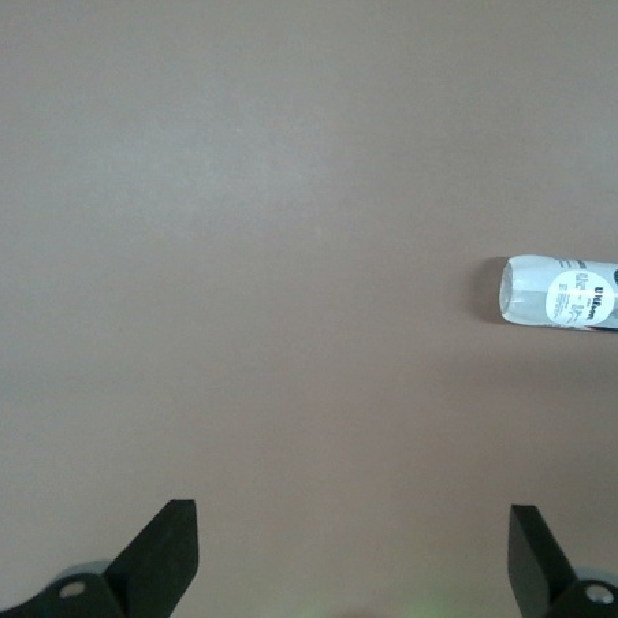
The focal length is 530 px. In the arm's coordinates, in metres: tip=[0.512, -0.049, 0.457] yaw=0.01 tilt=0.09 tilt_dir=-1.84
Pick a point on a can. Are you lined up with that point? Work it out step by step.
Can: pixel (554, 293)
Where the gripper would land: (388, 318)
Offset right in the picture ≈ 0.171 m
Offset up in the picture ≈ 0.033 m
Picture right, in the arm's axes = (cos(yaw), sin(yaw)) = (cos(0.01), sin(0.01)) = (1.000, 0.010)
Picture up, in the arm's axes = (-sin(yaw), cos(yaw)) = (-0.010, 1.000)
Move = offset right × picture right + offset up × picture up = 0.171 × (1.000, 0.010) + 0.033 × (-0.010, 1.000) = (0.171, 0.035) m
New position = tip + move = (0.512, -0.049) + (0.171, 0.035) = (0.683, -0.014) m
Length of the move = √(0.171² + 0.035²) = 0.175 m
Lined up (within 0.02 m)? 0.175 ≥ 0.02, so no
